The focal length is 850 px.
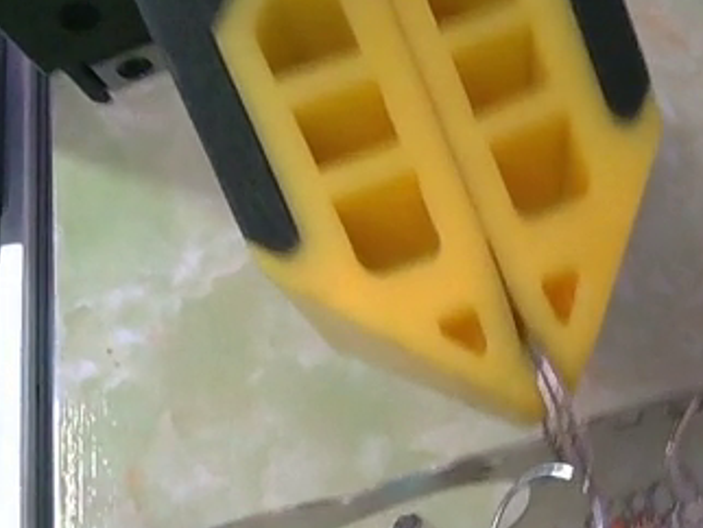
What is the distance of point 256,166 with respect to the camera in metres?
0.099

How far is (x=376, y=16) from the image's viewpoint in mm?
98

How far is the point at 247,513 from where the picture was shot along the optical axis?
0.991 feet

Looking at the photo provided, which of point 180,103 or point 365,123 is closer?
point 365,123

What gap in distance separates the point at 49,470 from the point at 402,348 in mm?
253

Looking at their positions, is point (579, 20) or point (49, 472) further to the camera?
point (49, 472)

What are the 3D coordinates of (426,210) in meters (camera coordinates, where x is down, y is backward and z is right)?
(-0.006, -0.099, 0.009)

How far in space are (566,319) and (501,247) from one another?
12 mm

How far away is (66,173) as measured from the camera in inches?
14.77

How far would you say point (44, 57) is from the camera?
0.443ft

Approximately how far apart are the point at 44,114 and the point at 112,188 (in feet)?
0.162

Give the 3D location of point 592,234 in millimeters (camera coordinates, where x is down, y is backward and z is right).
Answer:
(-4, -98, 28)

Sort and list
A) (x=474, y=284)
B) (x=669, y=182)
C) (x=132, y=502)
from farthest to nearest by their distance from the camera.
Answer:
(x=669, y=182), (x=132, y=502), (x=474, y=284)

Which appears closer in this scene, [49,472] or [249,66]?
[249,66]

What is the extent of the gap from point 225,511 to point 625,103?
243mm

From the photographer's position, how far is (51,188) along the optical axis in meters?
0.374

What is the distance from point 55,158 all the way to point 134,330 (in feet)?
0.290

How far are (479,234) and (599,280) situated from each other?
0.051ft

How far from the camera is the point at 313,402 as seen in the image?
322mm

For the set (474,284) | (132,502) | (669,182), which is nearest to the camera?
(474,284)

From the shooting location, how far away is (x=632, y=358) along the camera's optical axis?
328 millimetres

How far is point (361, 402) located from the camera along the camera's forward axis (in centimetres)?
32.1

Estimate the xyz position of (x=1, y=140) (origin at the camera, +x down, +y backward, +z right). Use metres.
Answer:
(-0.050, -0.382, -0.142)
